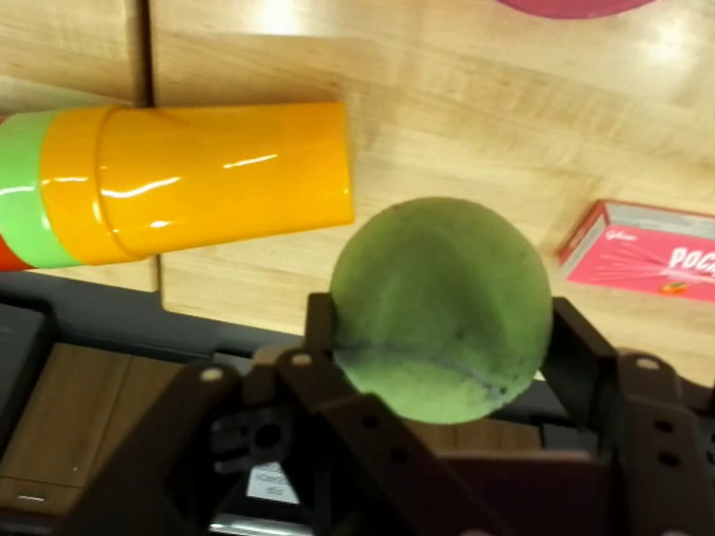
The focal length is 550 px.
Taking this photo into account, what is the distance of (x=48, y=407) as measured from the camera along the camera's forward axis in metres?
2.303

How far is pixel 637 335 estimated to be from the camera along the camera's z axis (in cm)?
46.8

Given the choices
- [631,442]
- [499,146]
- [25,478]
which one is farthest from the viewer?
[25,478]

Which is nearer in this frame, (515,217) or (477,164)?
(477,164)

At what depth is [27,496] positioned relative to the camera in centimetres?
207.6

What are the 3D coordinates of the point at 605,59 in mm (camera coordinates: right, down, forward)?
(123, -104, 276)

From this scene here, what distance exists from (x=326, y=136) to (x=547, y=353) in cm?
16.4

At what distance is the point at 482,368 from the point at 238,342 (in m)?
2.478

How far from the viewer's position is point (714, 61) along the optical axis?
10.81 inches

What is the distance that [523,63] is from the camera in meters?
0.281

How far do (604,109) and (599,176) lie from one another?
0.161 feet

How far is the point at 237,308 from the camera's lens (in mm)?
477

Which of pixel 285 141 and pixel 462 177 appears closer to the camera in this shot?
pixel 285 141

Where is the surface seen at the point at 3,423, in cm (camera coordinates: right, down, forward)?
(-139.0, 61.0, 210.6)

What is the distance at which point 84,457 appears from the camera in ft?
7.299

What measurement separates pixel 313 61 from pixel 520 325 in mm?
207

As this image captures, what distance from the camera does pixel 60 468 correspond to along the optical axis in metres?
2.172

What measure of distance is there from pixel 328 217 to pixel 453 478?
0.714 ft

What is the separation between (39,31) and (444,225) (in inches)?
10.42

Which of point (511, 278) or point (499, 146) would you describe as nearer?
point (511, 278)

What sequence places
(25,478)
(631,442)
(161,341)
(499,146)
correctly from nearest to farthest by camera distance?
(631,442) → (499,146) → (25,478) → (161,341)

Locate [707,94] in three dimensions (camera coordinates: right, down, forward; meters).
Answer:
(0.182, -0.090, 0.289)

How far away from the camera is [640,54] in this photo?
0.273 metres
